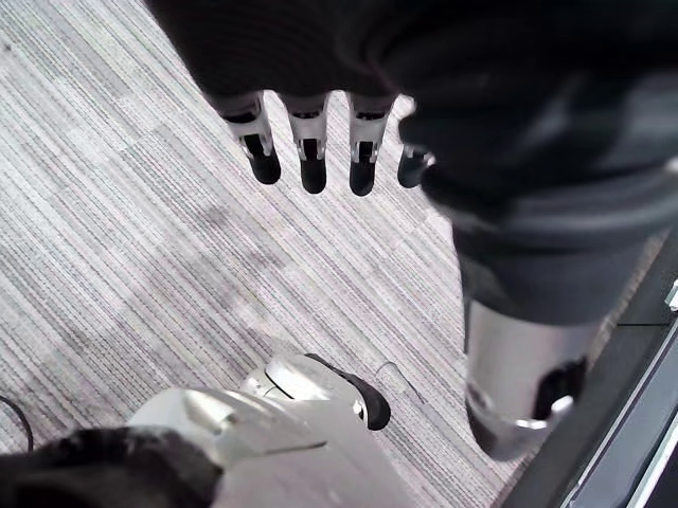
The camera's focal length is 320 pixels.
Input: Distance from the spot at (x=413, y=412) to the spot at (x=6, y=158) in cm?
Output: About 81.9 cm.
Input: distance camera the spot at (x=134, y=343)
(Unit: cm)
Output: About 51.2 cm.
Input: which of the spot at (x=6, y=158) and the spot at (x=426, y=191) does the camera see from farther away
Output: The spot at (x=6, y=158).
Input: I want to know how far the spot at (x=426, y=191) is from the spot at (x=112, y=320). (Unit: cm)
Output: About 60.1 cm.
